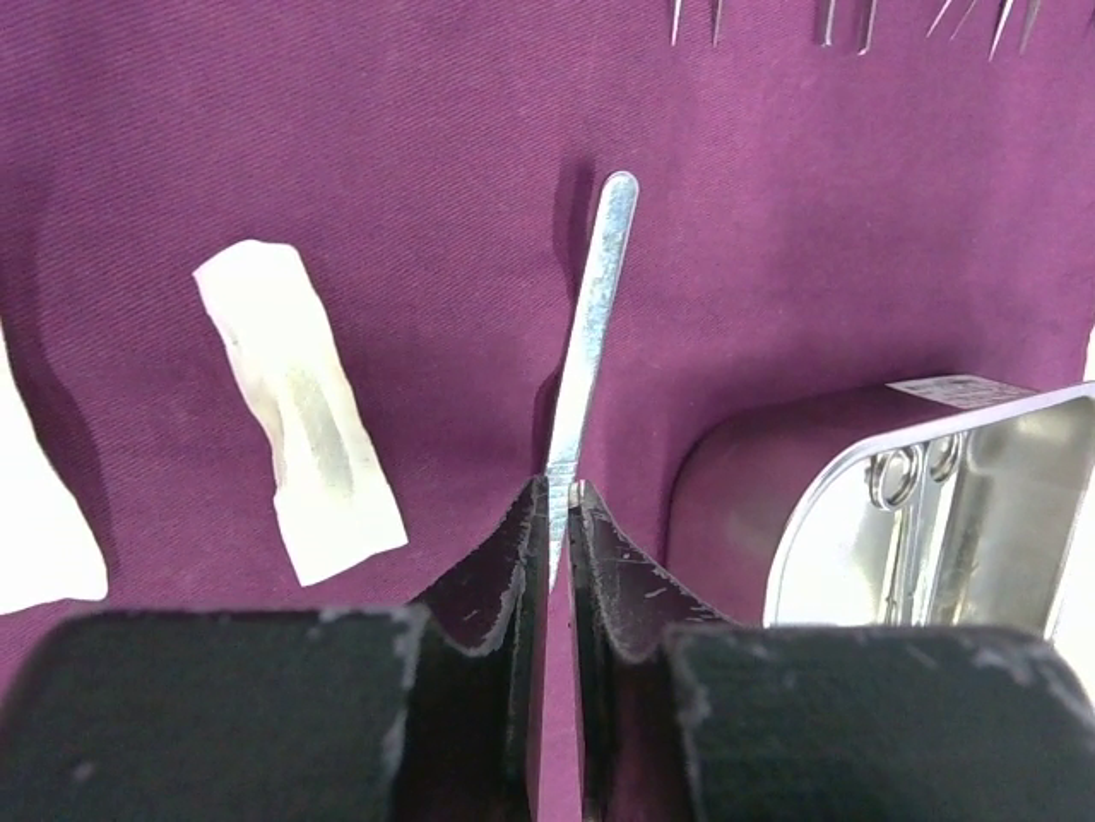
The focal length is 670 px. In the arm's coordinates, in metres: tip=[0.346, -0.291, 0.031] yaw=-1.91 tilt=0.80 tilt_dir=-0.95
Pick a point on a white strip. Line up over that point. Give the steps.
White strip: at (336, 506)
Going straight down, the gripper lands at: (534, 481)
Gap right in the image ≈ -0.047 m
Gap up in the image ≈ 0.004 m
Image right, in the arm's axes = (cos(yaw), sin(yaw)) = (cos(-1.91), sin(-1.91)) = (-0.333, -0.943)
Image up, in the arm's axes = (-sin(yaw), cos(yaw)) = (0.943, -0.333)
Move = gap right * image right + gap up * image up = -0.047 * (-0.333, -0.943) + 0.004 * (0.943, -0.333) = (0.019, 0.043) m
Goal = tip + move = (0.346, -0.291) + (0.019, 0.043) = (0.365, -0.248) m
Length of the move = sqrt(0.019^2 + 0.043^2) = 0.047 m
Lined up to begin with (within 0.02 m)? 0.047 >= 0.02, so no
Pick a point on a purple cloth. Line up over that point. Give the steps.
Purple cloth: at (852, 221)
Going straight down, the gripper lands at: (534, 481)
Gap right in the image ≈ 0.102 m
Gap up in the image ≈ 0.060 m
Image right, in the arm's axes = (cos(yaw), sin(yaw)) = (cos(-1.91), sin(-1.91)) = (-0.333, -0.943)
Image up, in the arm's axes = (-sin(yaw), cos(yaw)) = (0.943, -0.333)
Move = gap right * image right + gap up * image up = 0.102 * (-0.333, -0.943) + 0.060 * (0.943, -0.333) = (0.023, -0.116) m
Goal = tip + move = (0.346, -0.291) + (0.023, -0.116) = (0.369, -0.407) m
Length of the move = sqrt(0.023^2 + (-0.116)^2) = 0.118 m
Lined up to begin with (within 0.02 m)? 0.118 >= 0.02, so no
